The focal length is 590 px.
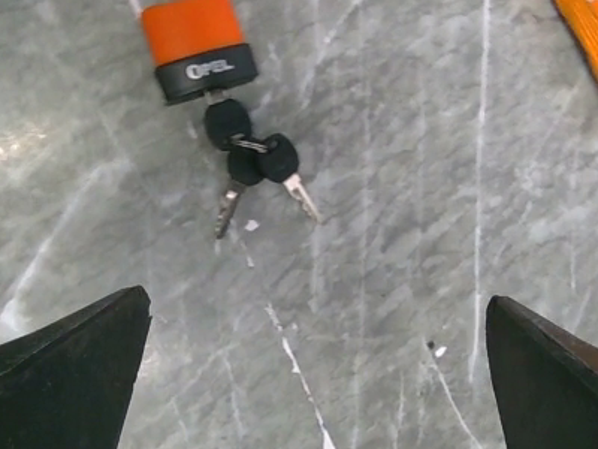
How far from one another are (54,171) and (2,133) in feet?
0.087

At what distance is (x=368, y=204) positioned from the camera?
32.9 centimetres

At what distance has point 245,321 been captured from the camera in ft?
1.036

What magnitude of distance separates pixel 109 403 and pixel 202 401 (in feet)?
0.635

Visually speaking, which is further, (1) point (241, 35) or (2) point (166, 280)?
(2) point (166, 280)

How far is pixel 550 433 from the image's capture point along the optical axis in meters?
0.100

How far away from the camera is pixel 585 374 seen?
3.53 inches

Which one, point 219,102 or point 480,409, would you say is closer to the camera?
point 219,102

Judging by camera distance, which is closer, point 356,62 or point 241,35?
point 241,35

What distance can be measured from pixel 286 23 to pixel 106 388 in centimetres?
22.7

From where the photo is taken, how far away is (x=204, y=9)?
272mm

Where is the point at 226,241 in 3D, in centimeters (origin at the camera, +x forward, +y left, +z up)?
(30.8, 3.7, -0.9)

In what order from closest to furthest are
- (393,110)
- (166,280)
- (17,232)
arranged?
(17,232), (166,280), (393,110)

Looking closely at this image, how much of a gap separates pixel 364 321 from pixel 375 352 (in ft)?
0.070

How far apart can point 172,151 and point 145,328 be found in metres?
0.157

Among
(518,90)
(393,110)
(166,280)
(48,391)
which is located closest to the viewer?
(48,391)

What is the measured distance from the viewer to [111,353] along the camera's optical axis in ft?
0.425

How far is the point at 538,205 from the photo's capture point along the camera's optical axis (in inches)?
14.33

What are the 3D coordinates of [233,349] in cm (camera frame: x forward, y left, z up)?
(31.6, 3.4, -6.7)

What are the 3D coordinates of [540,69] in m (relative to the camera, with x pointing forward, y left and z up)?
(0.353, -0.149, 0.096)

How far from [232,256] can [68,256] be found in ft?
0.259

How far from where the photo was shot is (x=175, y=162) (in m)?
0.295

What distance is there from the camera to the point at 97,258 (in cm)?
29.0
